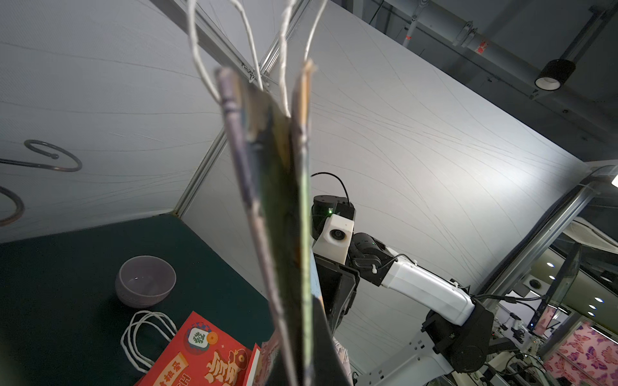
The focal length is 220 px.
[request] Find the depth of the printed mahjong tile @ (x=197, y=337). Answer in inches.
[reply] 19.0 in
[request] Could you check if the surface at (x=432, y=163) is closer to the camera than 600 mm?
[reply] nope
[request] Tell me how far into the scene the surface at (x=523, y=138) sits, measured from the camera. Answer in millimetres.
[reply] 660 mm
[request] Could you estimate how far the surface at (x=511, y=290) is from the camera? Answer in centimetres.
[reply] 66.6 cm
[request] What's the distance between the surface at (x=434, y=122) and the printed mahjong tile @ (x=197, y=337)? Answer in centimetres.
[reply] 86.8 cm
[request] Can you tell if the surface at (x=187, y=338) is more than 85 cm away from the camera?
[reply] nope
